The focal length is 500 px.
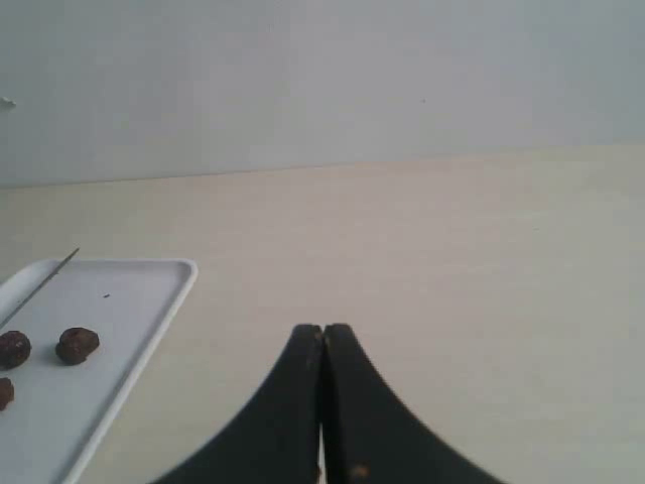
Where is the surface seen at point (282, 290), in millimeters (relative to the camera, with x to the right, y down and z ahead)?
(-36, 64, 461)

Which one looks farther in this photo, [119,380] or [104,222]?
[104,222]

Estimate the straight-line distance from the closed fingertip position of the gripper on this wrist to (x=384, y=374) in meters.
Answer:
0.26

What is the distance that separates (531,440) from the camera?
313 mm

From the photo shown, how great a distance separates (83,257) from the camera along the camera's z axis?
21.18 inches

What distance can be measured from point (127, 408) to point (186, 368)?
0.160 feet

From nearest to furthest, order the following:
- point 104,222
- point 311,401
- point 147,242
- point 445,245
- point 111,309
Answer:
point 311,401, point 111,309, point 445,245, point 147,242, point 104,222

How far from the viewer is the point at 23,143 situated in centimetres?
70.0

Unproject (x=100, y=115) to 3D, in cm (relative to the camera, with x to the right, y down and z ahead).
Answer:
(-29.7, -14.3, 67.4)

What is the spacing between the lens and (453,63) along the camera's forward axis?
2.044 ft

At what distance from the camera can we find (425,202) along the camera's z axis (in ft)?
1.95

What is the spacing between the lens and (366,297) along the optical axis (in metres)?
0.44

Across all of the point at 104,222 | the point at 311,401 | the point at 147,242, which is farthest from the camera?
the point at 104,222

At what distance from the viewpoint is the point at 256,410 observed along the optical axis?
79 mm

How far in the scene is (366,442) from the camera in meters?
0.07

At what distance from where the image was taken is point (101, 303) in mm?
464

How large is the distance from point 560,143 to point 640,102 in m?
0.10

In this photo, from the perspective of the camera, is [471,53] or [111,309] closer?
[111,309]

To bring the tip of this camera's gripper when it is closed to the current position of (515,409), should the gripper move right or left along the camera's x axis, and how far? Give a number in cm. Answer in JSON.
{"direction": "right", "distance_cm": 13.0}

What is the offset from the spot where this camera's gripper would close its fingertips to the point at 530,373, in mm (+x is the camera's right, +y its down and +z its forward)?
(150, 76, 238)

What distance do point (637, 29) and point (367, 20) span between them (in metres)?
0.32

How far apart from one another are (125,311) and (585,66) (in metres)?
0.60

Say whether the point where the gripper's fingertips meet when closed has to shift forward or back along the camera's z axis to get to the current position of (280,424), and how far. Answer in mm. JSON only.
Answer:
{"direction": "back", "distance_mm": 45}

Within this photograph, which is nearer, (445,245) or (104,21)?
(445,245)

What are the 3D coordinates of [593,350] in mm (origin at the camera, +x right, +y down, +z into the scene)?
(202, 95, 373)

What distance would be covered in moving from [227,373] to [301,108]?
0.39m

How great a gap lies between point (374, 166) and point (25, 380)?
1.562 feet
